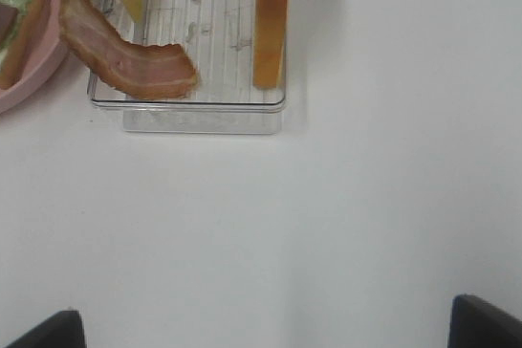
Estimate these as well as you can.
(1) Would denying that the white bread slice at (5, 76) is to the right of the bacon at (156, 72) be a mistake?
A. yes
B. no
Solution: B.
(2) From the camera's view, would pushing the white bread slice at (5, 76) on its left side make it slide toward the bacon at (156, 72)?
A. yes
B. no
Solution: A.
